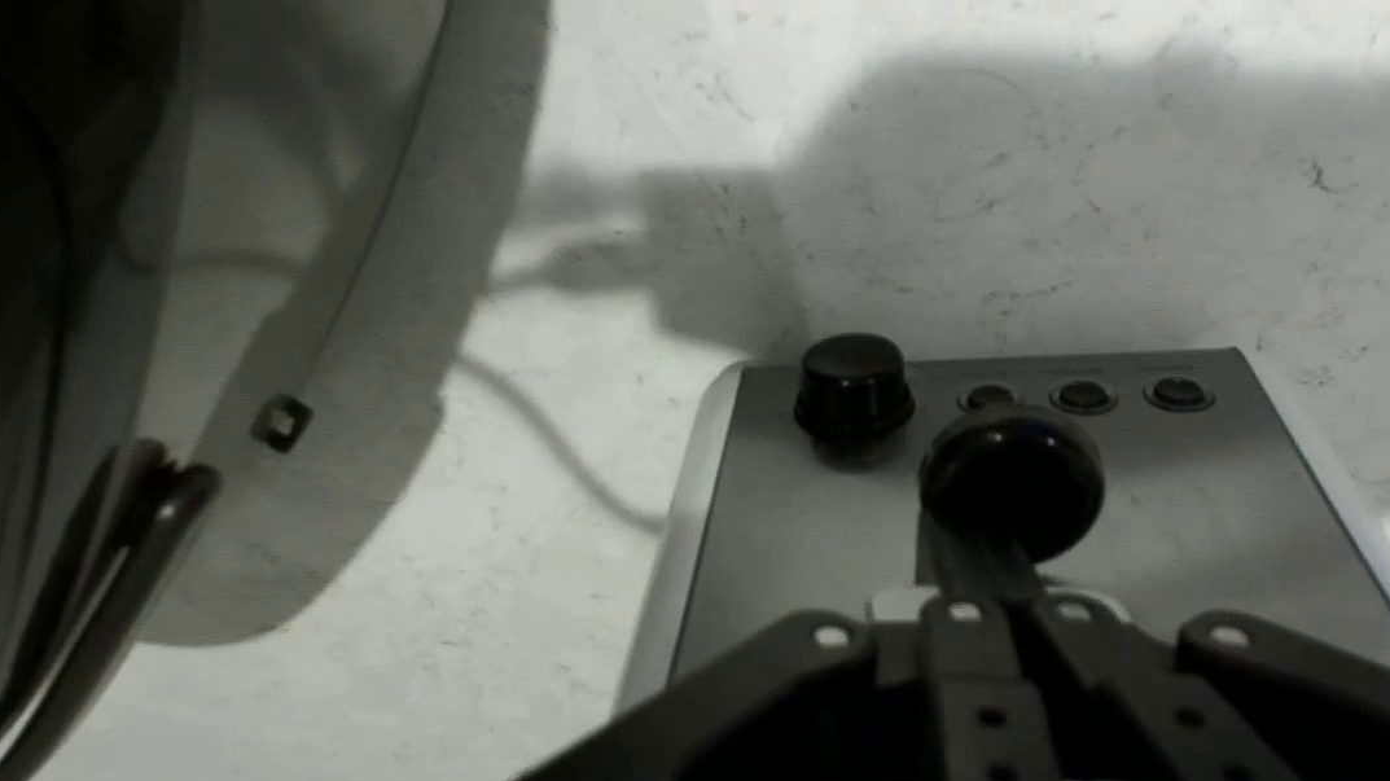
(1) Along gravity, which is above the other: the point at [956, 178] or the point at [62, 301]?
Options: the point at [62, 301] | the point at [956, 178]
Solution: the point at [62, 301]
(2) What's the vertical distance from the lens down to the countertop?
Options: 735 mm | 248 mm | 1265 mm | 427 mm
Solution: 248 mm
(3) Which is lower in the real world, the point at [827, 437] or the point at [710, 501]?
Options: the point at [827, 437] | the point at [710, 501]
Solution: the point at [827, 437]
